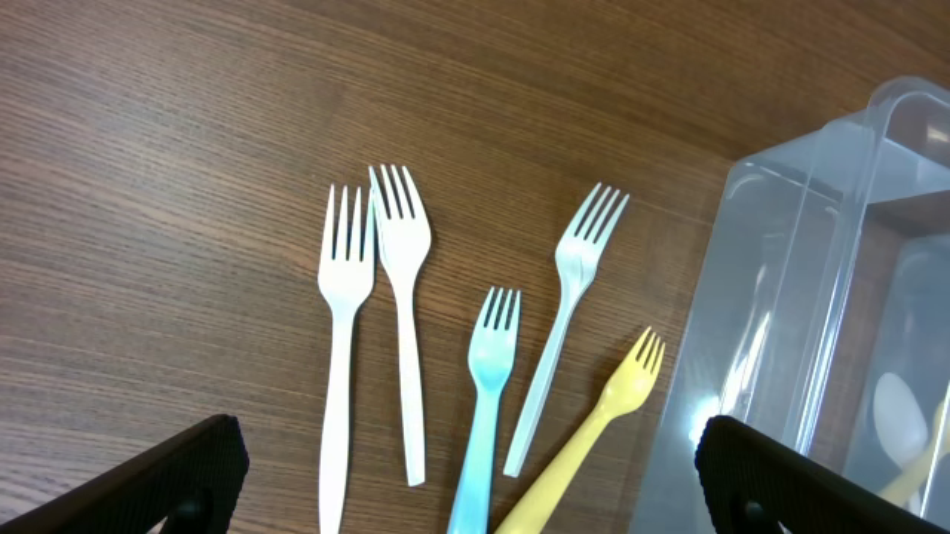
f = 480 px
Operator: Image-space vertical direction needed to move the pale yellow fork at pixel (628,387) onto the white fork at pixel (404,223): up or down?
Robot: Up
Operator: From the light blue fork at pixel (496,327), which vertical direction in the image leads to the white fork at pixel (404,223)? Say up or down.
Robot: Up
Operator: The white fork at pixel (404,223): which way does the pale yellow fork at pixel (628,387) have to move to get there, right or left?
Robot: Left
